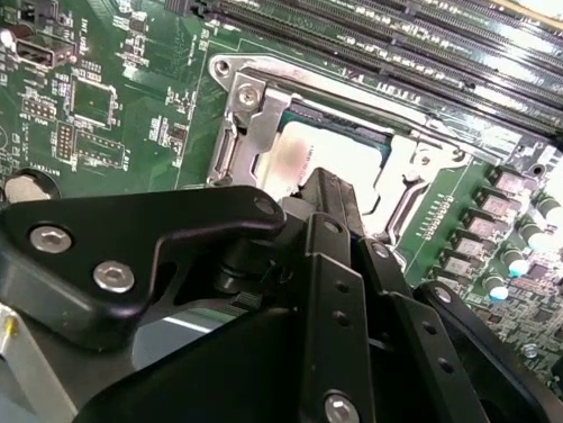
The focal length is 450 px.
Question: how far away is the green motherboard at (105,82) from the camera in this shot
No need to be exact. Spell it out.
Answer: seven inches

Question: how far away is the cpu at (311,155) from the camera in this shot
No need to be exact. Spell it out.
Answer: seven inches

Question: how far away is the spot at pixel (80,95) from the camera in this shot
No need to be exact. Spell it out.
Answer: seven inches

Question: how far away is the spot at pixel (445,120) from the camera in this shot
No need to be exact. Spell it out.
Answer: six inches

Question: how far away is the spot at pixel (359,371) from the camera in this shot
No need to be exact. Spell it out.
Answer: three inches

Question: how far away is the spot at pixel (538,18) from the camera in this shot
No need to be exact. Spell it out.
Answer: six inches

